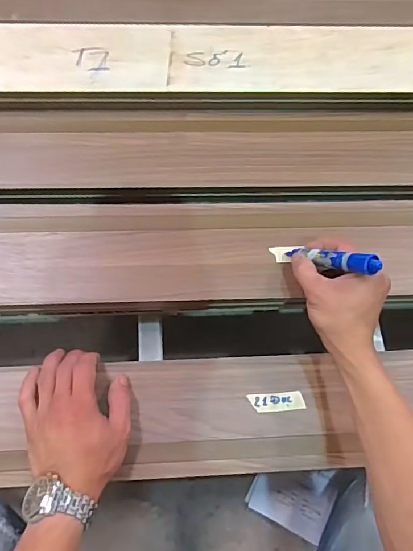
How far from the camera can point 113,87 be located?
612mm

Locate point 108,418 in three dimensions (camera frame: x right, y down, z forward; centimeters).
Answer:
(-10.3, 15.0, 46.4)

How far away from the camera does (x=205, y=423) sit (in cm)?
49.0

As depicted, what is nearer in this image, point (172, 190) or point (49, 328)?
point (172, 190)

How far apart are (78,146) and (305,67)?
1.102ft

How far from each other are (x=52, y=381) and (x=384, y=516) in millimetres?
345

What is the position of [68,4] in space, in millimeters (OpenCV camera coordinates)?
(-206, -405, 660)

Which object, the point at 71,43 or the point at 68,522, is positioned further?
the point at 71,43

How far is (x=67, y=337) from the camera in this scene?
76.4 cm

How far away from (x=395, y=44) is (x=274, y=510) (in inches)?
27.94

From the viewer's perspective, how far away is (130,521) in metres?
0.659

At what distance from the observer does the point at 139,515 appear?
66.4 cm

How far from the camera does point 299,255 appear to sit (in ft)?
1.610

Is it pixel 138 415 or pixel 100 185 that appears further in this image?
pixel 100 185

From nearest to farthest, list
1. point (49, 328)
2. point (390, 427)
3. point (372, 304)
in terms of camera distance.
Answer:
point (390, 427)
point (372, 304)
point (49, 328)

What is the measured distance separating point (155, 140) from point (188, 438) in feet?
1.275

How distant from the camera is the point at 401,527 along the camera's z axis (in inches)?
13.95

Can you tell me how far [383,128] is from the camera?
0.636 metres

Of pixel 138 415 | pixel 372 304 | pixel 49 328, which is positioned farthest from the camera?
pixel 49 328

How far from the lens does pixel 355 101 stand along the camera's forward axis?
621 mm

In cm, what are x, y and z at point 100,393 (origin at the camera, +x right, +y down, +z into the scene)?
(-11.9, 13.2, 49.5)

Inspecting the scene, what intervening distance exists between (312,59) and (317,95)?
55 mm

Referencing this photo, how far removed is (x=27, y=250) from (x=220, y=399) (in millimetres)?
283
